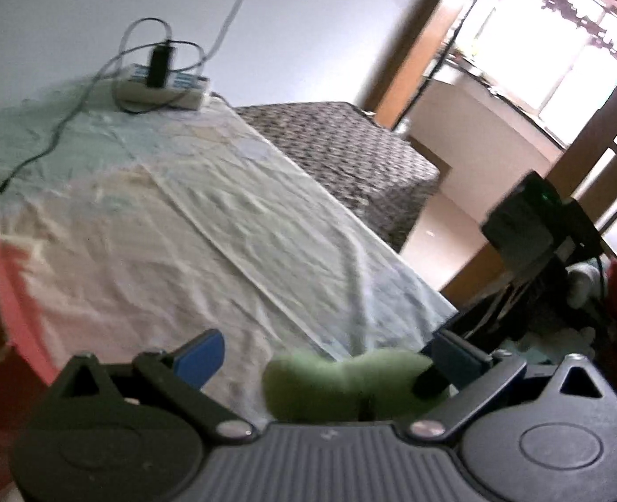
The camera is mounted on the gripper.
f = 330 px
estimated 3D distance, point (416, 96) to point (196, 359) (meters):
1.739
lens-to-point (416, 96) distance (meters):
1.510
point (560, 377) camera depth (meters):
0.064
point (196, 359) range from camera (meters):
0.104
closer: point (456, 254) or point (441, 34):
point (441, 34)
